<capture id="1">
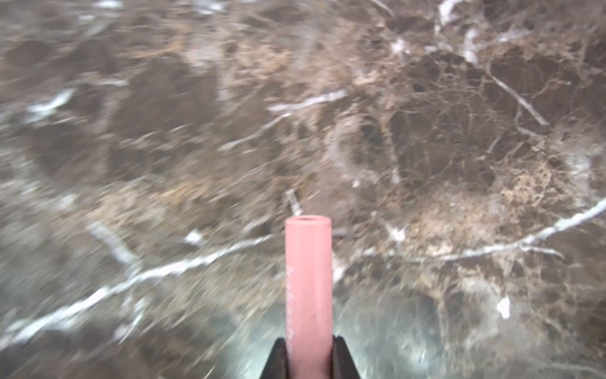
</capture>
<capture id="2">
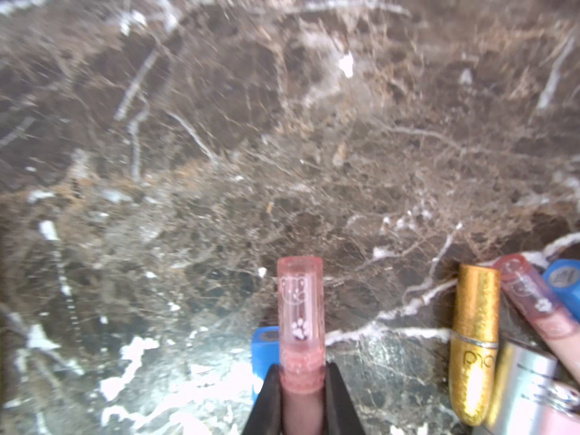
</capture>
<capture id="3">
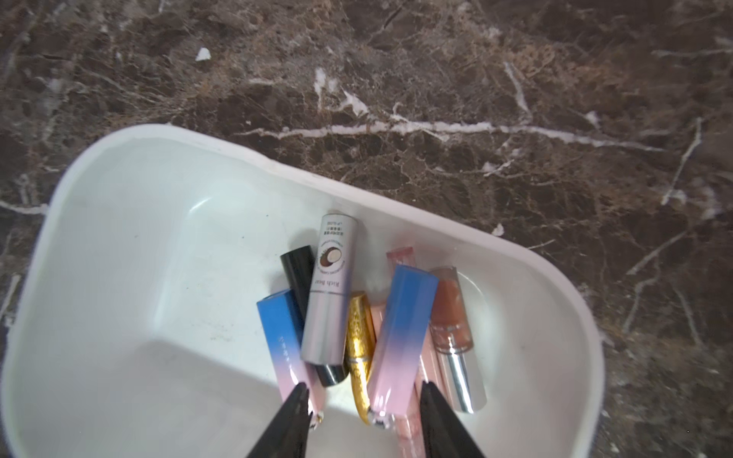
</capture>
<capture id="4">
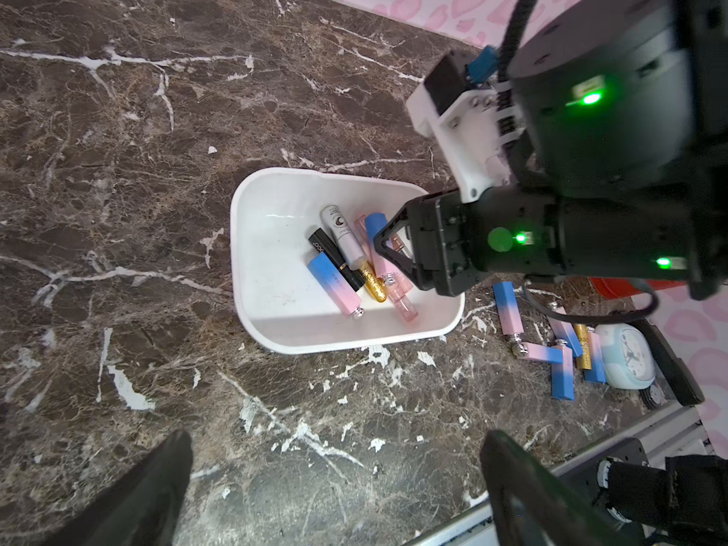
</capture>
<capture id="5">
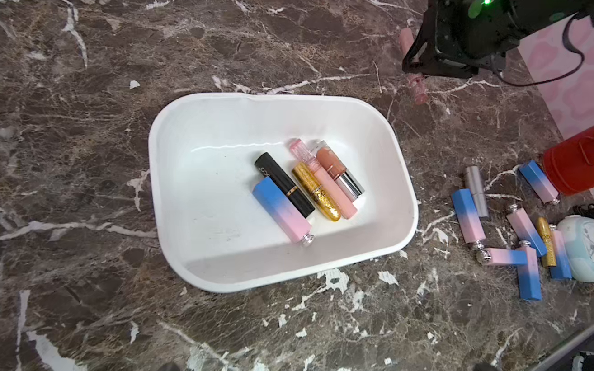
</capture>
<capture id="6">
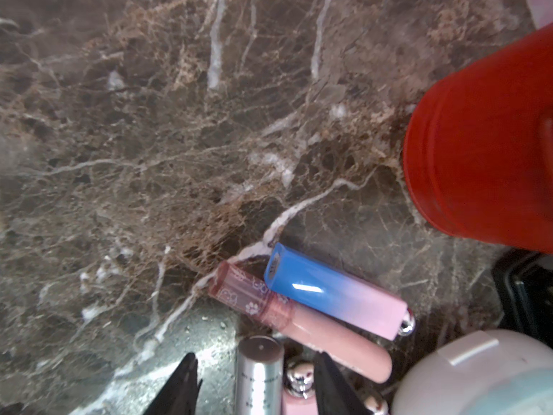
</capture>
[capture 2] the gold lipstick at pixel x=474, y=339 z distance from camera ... 0.117 m
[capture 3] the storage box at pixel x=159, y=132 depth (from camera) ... 0.111 m
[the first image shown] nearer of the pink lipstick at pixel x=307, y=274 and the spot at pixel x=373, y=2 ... the pink lipstick at pixel x=307, y=274
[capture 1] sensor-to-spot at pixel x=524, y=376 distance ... 0.149 m
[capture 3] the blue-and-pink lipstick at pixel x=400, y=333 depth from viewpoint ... 0.134 m
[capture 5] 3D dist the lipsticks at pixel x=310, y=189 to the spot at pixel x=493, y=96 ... 0.441 m
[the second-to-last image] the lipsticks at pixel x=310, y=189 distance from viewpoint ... 0.338 m
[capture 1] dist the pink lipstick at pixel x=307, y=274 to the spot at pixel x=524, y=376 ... 0.172 m
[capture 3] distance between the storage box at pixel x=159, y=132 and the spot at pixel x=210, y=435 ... 0.163 m
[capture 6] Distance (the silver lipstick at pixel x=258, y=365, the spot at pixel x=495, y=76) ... 0.152 m
